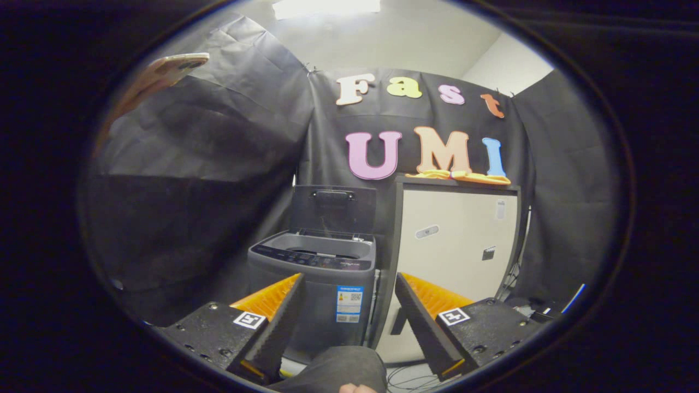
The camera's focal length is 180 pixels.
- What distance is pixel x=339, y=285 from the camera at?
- I'd say 38.4 cm.
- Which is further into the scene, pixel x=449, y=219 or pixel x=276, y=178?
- Pixel x=276, y=178 is deeper.
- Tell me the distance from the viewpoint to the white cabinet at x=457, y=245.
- About 35.3 cm from the camera.
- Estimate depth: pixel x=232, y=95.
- It's about 38.3 cm away.
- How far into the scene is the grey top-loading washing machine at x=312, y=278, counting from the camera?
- The depth is 38.6 cm.
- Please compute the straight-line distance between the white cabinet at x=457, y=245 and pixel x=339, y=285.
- About 29.8 cm.
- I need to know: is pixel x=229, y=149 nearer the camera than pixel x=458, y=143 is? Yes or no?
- Yes.
